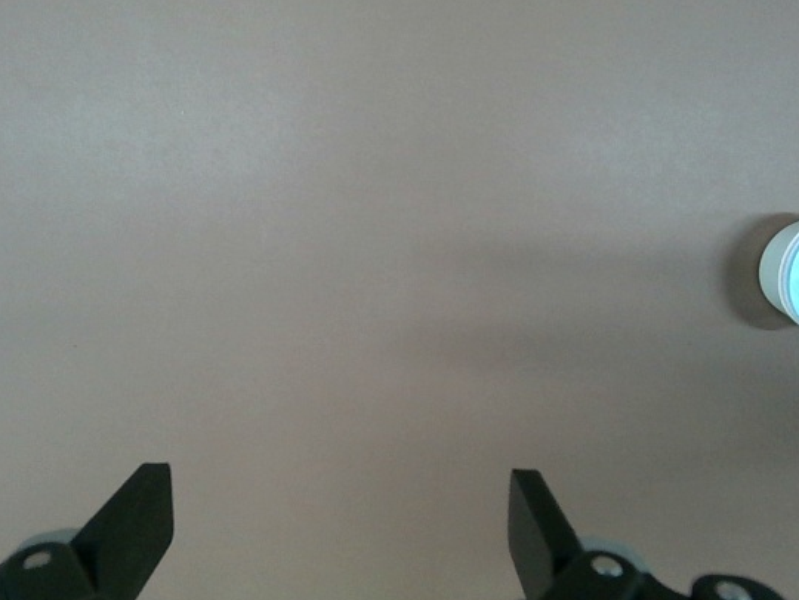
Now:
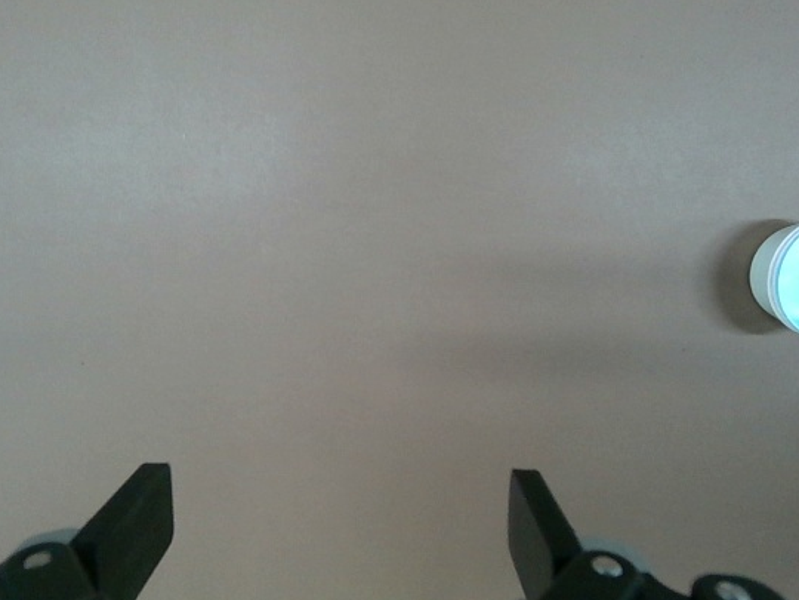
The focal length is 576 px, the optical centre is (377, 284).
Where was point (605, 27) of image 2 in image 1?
[622, 10]
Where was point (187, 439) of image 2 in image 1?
[182, 425]
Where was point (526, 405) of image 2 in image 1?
[528, 396]
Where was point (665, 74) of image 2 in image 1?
[681, 61]
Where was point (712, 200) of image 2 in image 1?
[724, 192]
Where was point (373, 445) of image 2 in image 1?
[372, 434]
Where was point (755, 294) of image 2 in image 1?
[764, 288]
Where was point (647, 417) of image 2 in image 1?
[650, 410]
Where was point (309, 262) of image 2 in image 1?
[311, 247]
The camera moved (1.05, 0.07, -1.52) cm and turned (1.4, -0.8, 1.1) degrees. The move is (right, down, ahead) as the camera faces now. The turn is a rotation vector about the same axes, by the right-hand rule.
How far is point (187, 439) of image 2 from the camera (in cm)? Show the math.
In image 1: (182, 425)
Lens distortion: small
With the camera's turn undone = (182, 425) rotated by (-1.4, 0.8, -1.1) degrees = (193, 443)
Parallax in x = 193 - 187 = 6 px, too small to triangulate
Depth: about 59.9 cm
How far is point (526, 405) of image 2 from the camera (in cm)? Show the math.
In image 1: (528, 396)
Lens distortion: small
With the camera's turn undone = (528, 396) rotated by (-1.4, 0.8, -1.1) degrees = (540, 408)
Parallax in x = 540 - 526 = 14 px
Pixels from centre = 540 - 377 = 163 px
Depth = (focal length * move right - pixels from centre * move ahead) / parallax = (576 * 1.05 - 163 * (-1.52)) / 14 = (604.8 - (-247.76)) / 14 = 852.56 / 14 = 60.9 cm
